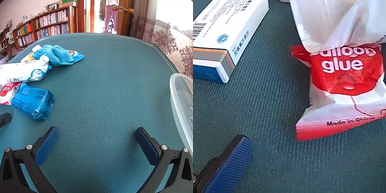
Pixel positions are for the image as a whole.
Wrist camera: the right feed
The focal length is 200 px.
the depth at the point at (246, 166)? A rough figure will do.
0.11 m
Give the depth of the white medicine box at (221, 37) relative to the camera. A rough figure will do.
0.15 m
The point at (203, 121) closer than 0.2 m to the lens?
yep
